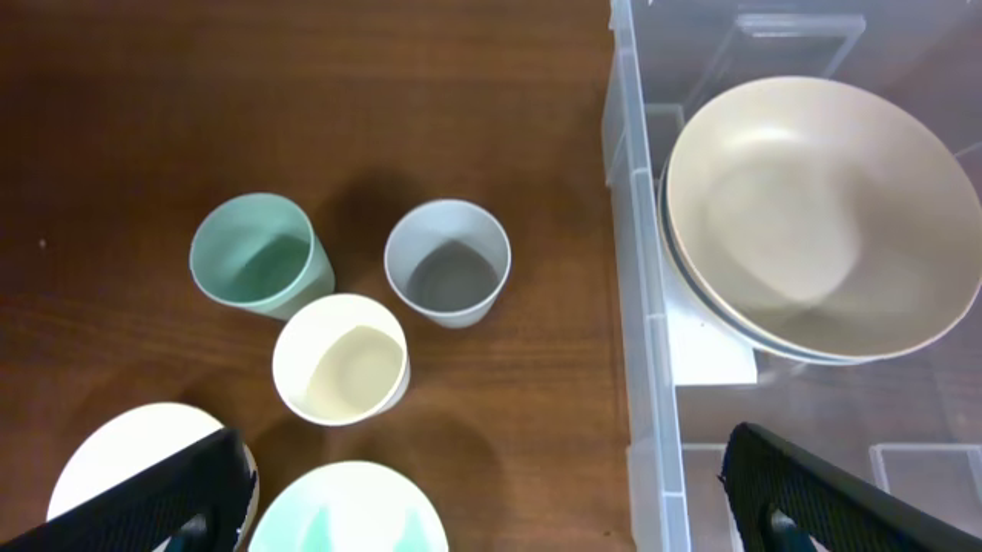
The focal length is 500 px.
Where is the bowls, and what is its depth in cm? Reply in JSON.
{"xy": [821, 216], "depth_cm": 37.7}
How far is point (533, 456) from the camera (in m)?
0.350
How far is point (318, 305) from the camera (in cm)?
29.7
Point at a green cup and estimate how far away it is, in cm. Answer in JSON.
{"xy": [258, 255], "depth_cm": 36.8}
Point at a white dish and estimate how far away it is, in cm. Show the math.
Position in the image: (131, 451)
Edge pixels: (57, 483), (195, 408)
Span in the image = sqrt((195 - 57)**2 + (483 - 408)**2) = 157 px
True span ~ 9.4 cm
Distance from the camera = focal length * true span / span in the image = 500 * 9.4 / 157 = 29.9 cm
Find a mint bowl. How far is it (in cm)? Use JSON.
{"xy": [350, 511], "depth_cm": 33.6}
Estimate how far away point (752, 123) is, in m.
0.370
